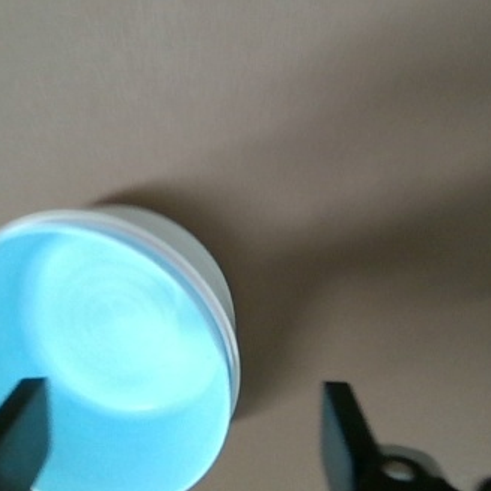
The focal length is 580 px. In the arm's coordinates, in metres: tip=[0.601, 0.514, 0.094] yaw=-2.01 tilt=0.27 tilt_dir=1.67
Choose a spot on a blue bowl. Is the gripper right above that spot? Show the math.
Blue bowl: pixel (102, 301)
Spot straight below the gripper: (229, 321)
Offset right in the image: about -0.062 m
Offset up in the image: about -0.011 m, ignoring height (the point only appears above the landing spot because of the viewpoint)
Image right, in the arm's axes = (cos(yaw), sin(yaw)) = (cos(-2.01), sin(-2.01)) = (-0.425, -0.905)
Image up, in the arm's axes = (-sin(yaw), cos(yaw)) = (0.905, -0.425)
Move = offset right * image right + offset up * image up = -0.062 * (-0.425, -0.905) + (-0.011) * (0.905, -0.425) = (0.016, 0.061) m
New position = tip + move = (0.601, 0.514) + (0.016, 0.061) = (0.617, 0.575) m
Length of the move = sqrt(0.016^2 + 0.061^2) = 0.063 m
Lined up (within 0.02 m)? 0.063 >= 0.02, so no
